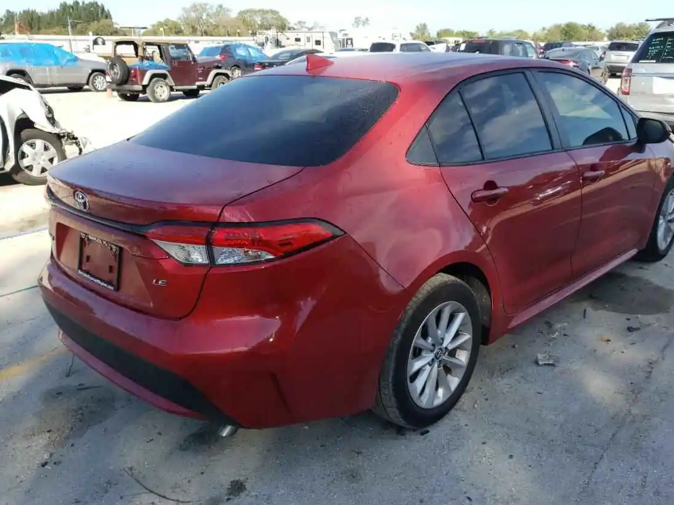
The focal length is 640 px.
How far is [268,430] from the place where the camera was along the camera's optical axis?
303 centimetres

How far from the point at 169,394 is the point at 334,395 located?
631 mm

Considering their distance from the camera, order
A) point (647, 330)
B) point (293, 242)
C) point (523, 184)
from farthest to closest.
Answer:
1. point (647, 330)
2. point (523, 184)
3. point (293, 242)

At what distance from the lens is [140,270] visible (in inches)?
93.2

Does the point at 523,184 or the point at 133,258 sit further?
the point at 523,184

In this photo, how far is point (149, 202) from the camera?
7.60 feet

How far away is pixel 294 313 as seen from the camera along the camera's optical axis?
229 centimetres

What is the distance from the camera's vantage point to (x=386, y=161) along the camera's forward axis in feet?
8.64

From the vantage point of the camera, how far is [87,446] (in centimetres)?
292

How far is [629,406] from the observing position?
10.3 ft

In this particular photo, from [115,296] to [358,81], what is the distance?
1.48 meters

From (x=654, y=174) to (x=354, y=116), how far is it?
2.74m

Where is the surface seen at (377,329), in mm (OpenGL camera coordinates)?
(161, -304, -2539)

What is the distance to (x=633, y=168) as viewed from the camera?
4.17m

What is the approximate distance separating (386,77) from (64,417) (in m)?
2.26

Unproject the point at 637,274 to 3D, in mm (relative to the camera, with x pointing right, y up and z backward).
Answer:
(2332, -173, -4924)

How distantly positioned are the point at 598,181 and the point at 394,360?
75.9 inches

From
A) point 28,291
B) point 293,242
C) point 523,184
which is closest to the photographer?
point 293,242

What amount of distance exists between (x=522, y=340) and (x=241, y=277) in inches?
89.5

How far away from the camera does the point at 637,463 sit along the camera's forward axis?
2711 mm

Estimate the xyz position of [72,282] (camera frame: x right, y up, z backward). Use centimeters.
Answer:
(-114, -13, -279)

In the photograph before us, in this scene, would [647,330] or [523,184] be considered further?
[647,330]

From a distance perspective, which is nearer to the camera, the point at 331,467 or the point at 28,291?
the point at 331,467
